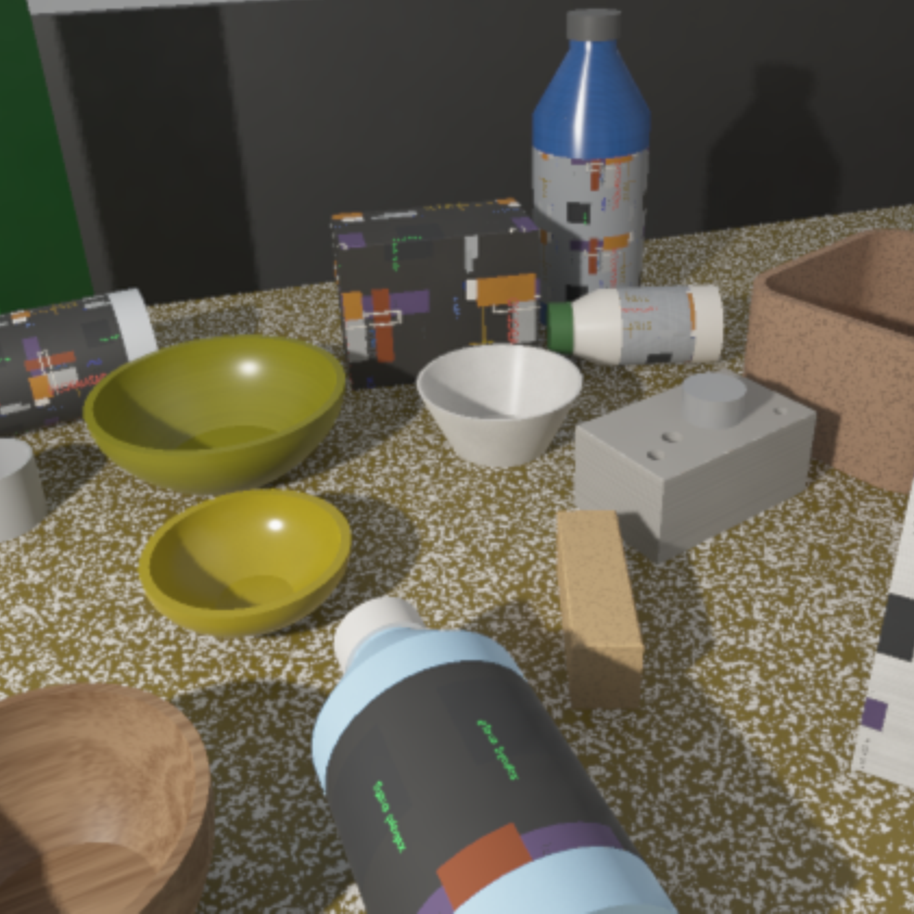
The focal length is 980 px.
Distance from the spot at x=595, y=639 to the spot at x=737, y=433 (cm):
13.1
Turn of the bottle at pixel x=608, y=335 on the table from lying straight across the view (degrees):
1
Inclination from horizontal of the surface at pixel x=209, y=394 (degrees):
48
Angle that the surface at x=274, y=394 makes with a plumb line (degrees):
43
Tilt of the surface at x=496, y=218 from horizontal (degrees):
0
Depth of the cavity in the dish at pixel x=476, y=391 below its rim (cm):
3.3
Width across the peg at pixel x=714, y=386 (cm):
2.7
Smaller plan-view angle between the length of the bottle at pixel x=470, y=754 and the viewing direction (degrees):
21
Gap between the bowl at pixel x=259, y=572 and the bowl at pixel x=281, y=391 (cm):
1.4
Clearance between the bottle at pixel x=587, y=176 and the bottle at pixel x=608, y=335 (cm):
1.7
